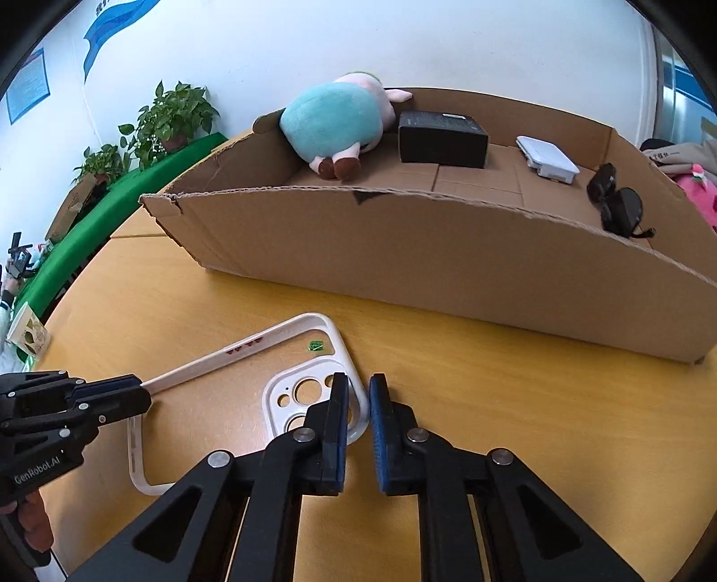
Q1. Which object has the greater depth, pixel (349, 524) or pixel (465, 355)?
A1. pixel (465, 355)

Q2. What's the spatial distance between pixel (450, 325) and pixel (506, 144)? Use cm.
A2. 34.5 centimeters

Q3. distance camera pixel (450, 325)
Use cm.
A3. 14.8 centimeters

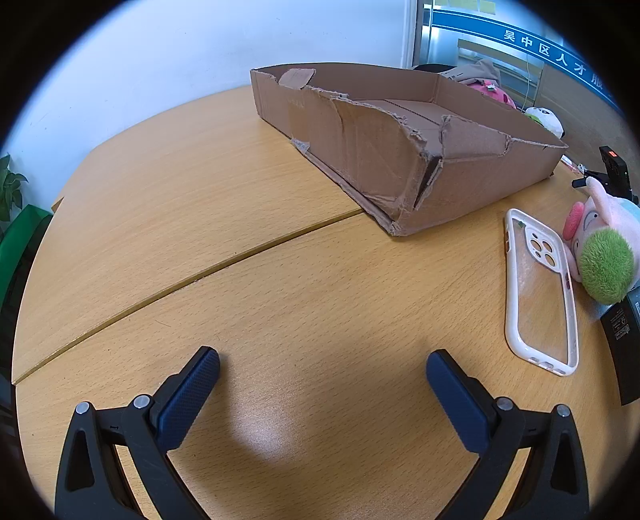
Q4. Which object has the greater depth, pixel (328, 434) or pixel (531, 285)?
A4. pixel (531, 285)

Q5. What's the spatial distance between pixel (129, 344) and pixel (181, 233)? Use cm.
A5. 9.7 centimeters

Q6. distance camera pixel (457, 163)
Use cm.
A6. 11.2 centimeters

